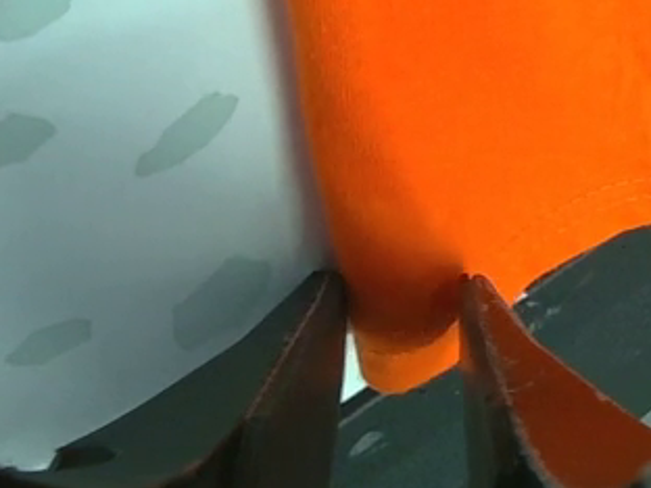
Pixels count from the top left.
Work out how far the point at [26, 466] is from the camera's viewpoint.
14.1 cm
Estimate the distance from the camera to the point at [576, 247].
17.1 cm
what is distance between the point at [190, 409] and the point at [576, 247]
10.7 cm
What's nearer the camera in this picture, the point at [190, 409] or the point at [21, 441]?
the point at [190, 409]
